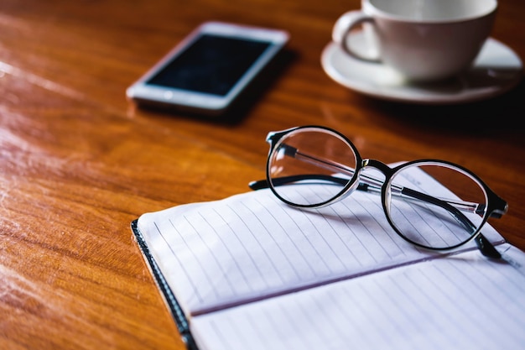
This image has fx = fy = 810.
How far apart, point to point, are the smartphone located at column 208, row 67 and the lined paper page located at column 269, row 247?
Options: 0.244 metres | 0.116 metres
0.244 metres
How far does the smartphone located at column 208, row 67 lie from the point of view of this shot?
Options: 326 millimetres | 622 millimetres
622 millimetres
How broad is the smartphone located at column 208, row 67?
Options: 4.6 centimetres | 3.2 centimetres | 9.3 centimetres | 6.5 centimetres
6.5 centimetres
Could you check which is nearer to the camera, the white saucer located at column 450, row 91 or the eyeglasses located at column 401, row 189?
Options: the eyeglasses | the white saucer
the eyeglasses
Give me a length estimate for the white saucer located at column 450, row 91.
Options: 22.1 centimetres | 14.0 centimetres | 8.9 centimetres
14.0 centimetres
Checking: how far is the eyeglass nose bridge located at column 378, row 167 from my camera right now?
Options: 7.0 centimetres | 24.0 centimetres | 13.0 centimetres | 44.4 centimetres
44.4 centimetres
